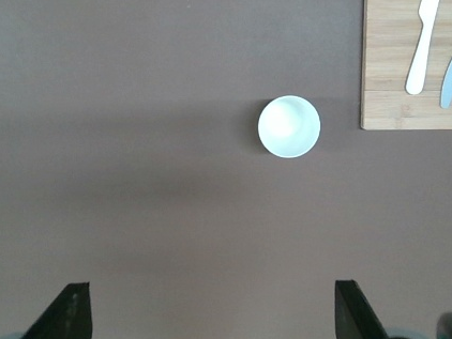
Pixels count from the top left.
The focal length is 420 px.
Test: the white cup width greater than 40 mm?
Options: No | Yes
Yes
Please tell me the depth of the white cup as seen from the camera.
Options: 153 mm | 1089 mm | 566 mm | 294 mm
566 mm
